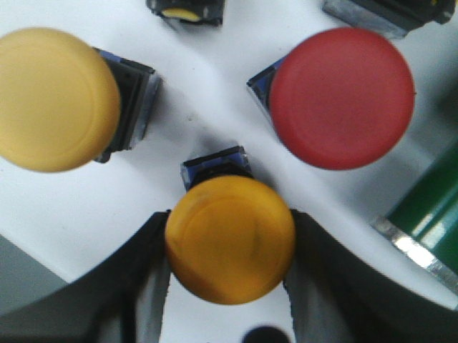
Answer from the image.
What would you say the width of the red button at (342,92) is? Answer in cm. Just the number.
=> 3.7
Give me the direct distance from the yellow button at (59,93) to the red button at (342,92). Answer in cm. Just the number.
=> 7.3
